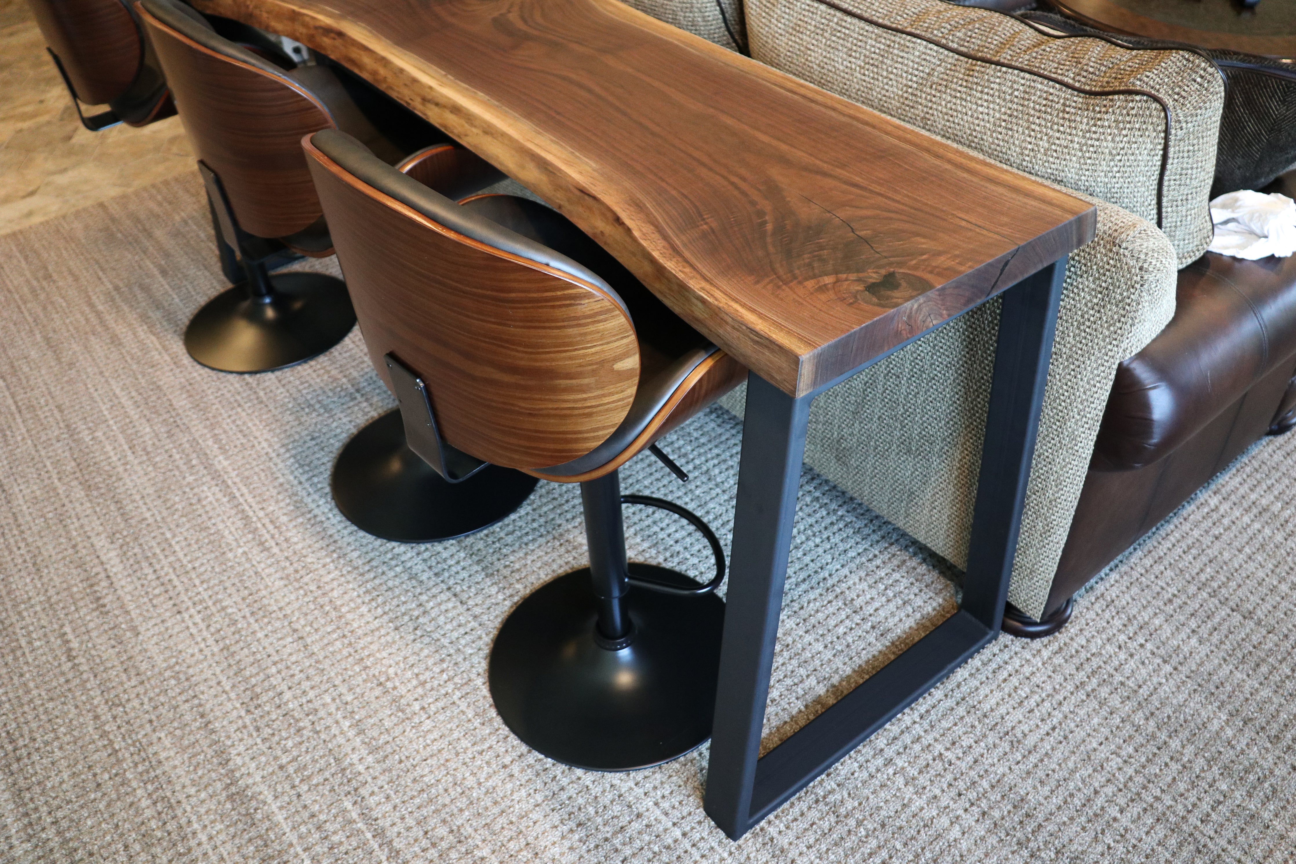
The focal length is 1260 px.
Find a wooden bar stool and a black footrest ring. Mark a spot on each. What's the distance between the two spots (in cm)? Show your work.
Wooden bar stool: pixel (558, 416), depth ≈ 155.5 cm
Black footrest ring: pixel (700, 529), depth ≈ 207.9 cm
Offset in the image plane ≈ 26.7 cm
Depth offset = 207.9 - 155.5 = 52.4 cm
Total distance = sqrt(offset in the image plane^2 + depth offset^2) = sqrt(26.7^2 + 52.4^2) = 58.8 cm
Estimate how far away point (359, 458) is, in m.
2.516
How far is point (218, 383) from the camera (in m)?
2.756
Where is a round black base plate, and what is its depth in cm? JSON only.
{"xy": [609, 683], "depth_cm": 204.2}
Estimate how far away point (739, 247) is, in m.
1.526
